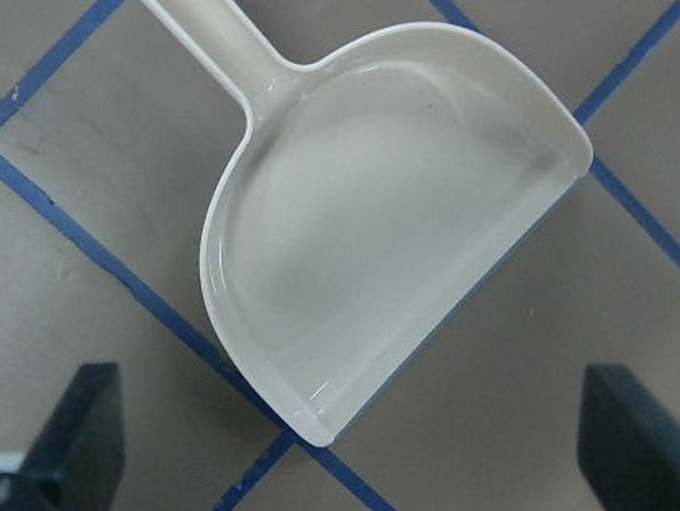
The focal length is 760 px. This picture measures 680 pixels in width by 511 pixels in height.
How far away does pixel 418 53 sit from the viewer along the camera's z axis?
1.446ft

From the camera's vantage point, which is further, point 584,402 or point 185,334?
point 185,334

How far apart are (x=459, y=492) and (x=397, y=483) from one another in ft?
0.127

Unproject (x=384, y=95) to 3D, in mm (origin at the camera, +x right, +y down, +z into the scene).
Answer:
(26, -95, 447)

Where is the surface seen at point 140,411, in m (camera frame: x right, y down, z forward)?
(-0.112, 0.088, 0.425)

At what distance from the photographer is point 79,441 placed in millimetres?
114

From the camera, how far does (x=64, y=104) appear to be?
0.404m

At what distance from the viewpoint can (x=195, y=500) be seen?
1.424ft

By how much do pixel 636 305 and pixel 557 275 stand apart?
0.055 metres

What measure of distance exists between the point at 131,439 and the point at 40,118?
18.6 centimetres

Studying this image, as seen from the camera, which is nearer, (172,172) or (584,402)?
(584,402)

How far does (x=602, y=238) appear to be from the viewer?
477mm

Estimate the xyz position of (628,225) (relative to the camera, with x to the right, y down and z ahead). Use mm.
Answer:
(178, -19, 481)

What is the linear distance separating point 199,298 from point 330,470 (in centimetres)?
12.7

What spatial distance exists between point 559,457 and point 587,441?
0.356 meters

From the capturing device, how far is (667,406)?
1.615 feet

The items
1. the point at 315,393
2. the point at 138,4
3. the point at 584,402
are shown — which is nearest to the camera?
the point at 584,402

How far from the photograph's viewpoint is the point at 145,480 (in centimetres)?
42.7

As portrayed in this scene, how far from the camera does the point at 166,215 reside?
421 millimetres

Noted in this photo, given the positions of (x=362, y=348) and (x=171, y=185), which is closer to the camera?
(x=171, y=185)

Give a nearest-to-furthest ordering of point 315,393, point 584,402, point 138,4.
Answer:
1. point 584,402
2. point 138,4
3. point 315,393

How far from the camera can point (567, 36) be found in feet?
1.533

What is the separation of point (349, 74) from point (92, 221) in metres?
0.170
